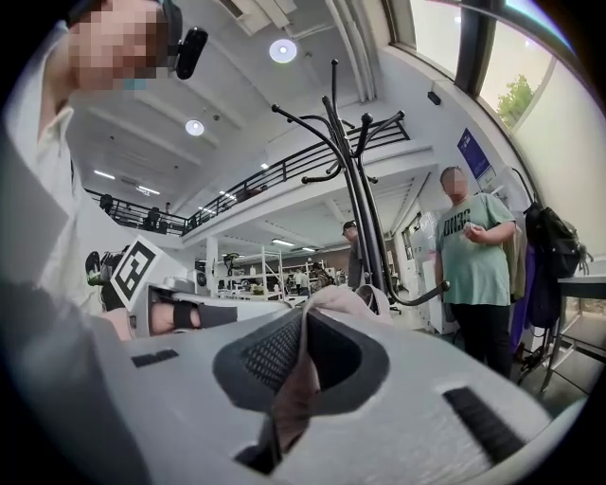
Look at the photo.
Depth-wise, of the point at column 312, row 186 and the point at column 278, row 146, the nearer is the point at column 312, row 186.
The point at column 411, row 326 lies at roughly 2.07 m from the camera.
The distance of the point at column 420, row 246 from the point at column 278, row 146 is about 4.01 m.
